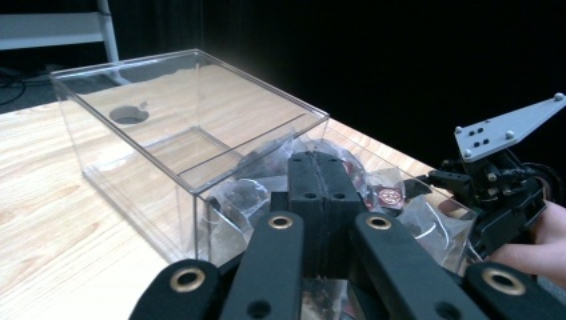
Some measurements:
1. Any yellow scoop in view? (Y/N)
N
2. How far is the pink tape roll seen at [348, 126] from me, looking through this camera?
I can't find the pink tape roll in this picture.
3. Give a pixel on any box, and its distance along the optical axis in centimetres.
[194, 134], 39.5 cm
